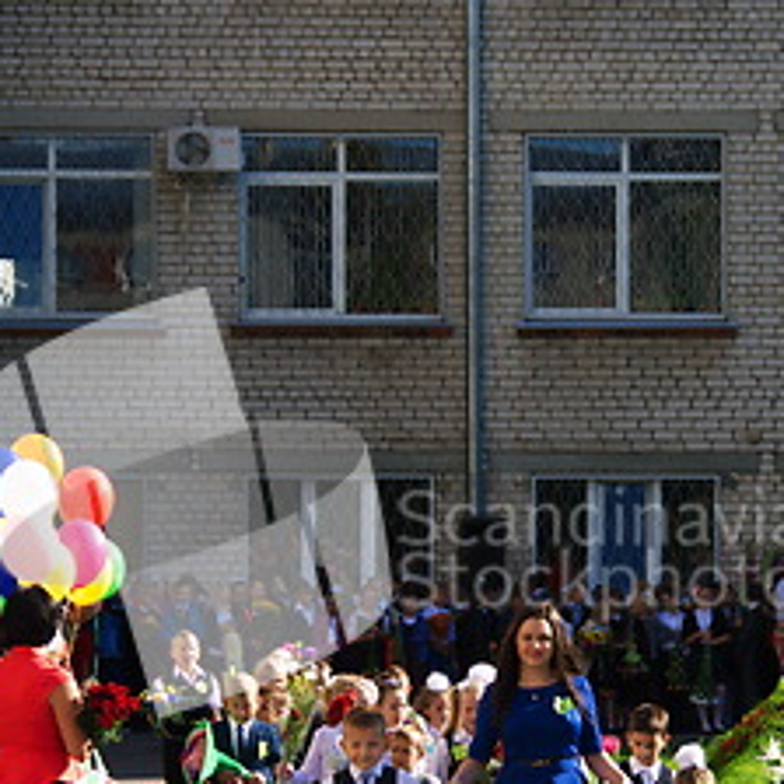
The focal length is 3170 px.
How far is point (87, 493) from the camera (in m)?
16.30
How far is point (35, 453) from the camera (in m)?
17.28
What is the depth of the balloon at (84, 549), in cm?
1489.8
